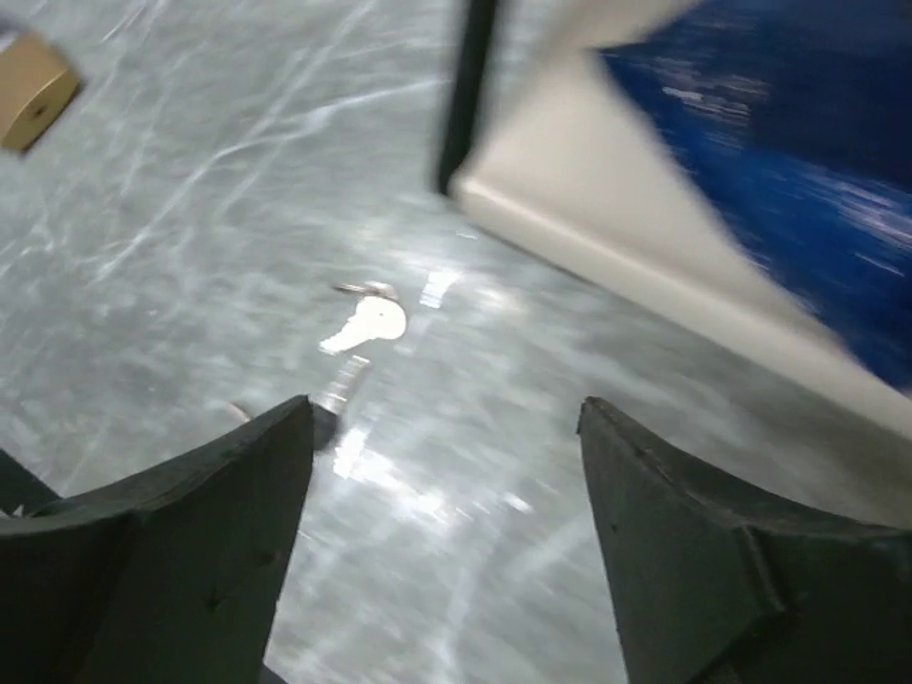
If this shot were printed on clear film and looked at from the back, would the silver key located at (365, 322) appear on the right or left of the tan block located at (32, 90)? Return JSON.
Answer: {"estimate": "left"}
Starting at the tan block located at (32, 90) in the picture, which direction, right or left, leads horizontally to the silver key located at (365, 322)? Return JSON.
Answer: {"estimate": "right"}
